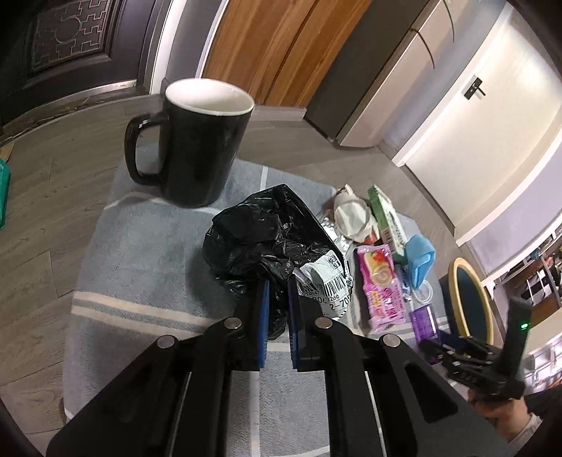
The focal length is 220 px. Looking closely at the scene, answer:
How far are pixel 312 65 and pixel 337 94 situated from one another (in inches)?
8.81

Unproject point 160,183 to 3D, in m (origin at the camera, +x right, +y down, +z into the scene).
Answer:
(-0.119, -0.047, 0.191)

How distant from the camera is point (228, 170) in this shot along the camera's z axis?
0.709ft

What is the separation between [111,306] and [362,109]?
1.062 meters

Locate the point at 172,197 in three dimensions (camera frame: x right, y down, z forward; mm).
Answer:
(-110, -35, 205)

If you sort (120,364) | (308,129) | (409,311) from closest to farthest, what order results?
(120,364) → (409,311) → (308,129)

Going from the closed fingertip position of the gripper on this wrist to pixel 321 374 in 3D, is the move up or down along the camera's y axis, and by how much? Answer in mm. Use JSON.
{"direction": "down", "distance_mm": 99}

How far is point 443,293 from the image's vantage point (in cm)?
31.3

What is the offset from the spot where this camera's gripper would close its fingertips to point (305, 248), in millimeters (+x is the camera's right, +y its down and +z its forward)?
(17, -24, 2)

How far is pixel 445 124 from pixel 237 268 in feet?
5.938

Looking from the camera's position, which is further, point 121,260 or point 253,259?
point 121,260

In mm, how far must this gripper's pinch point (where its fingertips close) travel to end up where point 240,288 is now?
25

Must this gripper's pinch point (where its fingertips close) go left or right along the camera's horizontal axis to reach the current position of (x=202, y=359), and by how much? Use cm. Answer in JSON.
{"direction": "left", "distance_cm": 2.4}

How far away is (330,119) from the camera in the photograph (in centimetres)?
96.8

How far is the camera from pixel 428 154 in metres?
1.318

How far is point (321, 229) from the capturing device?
145 mm

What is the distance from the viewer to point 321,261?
13.3cm

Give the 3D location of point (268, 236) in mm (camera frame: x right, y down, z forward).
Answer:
(-6, 3, 121)

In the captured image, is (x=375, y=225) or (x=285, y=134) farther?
(x=285, y=134)

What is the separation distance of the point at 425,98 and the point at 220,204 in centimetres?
153.8

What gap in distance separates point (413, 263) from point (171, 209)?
1.009 feet

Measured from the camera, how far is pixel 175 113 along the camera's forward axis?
0.435ft

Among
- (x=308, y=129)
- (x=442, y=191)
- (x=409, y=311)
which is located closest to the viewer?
(x=409, y=311)

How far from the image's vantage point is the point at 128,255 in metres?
0.161

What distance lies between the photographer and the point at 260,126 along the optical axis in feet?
2.733

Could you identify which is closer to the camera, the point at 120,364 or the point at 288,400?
the point at 120,364

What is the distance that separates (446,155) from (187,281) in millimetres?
1818
